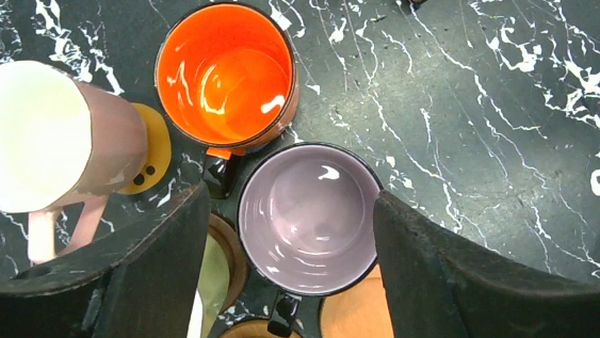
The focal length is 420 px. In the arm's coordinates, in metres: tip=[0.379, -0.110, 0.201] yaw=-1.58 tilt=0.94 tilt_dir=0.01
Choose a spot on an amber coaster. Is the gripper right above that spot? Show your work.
Amber coaster: at (153, 170)
Where the gripper would land: (298, 186)
Gap right in the image ≈ -0.117 m
Gap up in the image ≈ 0.013 m
Image right, in the arm's axes = (cos(yaw), sin(yaw)) = (cos(-1.58), sin(-1.58)) = (-0.009, -1.000)
Image up, in the arm's axes = (-sin(yaw), cos(yaw)) = (1.000, -0.009)
Move = gap right · image right + gap up · image up = -0.117 · (-0.009, -1.000) + 0.013 · (1.000, -0.009) = (0.014, 0.117) m
Goal = tip + move = (0.379, -0.110) + (0.014, 0.117) = (0.393, 0.007) m
Distance to move = √(0.014² + 0.117²) = 0.118 m
Lined up (within 0.02 m)? 0.118 ≥ 0.02, so no
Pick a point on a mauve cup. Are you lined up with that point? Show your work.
Mauve cup: at (305, 211)
Where the gripper would land: (298, 186)
Gap right in the image ≈ 0.006 m
Gap up in the image ≈ -0.019 m
Image right, in the arm's axes = (cos(yaw), sin(yaw)) = (cos(-1.58), sin(-1.58)) = (-0.009, -1.000)
Image up, in the arm's axes = (-sin(yaw), cos(yaw)) = (1.000, -0.009)
Move = gap right · image right + gap up · image up = 0.006 · (-0.009, -1.000) + (-0.019) · (1.000, -0.009) = (-0.019, -0.006) m
Goal = tip + move = (0.379, -0.110) + (-0.019, -0.006) = (0.360, -0.116) m
Distance to move = √((-0.019)² + (-0.006)²) = 0.01992 m
Lined up (within 0.02 m)? 0.01992 < 0.02, so yes
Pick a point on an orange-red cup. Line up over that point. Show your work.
Orange-red cup: at (227, 84)
Where the gripper would land: (298, 186)
Gap right in the image ≈ -0.056 m
Gap up in the image ≈ 0.080 m
Image right, in the arm's axes = (cos(yaw), sin(yaw)) = (cos(-1.58), sin(-1.58)) = (-0.009, -1.000)
Image up, in the arm's axes = (-sin(yaw), cos(yaw)) = (1.000, -0.009)
Move = gap right · image right + gap up · image up = -0.056 · (-0.009, -1.000) + 0.080 · (1.000, -0.009) = (0.081, 0.055) m
Goal = tip + move = (0.379, -0.110) + (0.081, 0.055) = (0.460, -0.055) m
Distance to move = √(0.081² + 0.055²) = 0.098 m
Already lined up (within 0.02 m)? 0.098 ≥ 0.02, so no
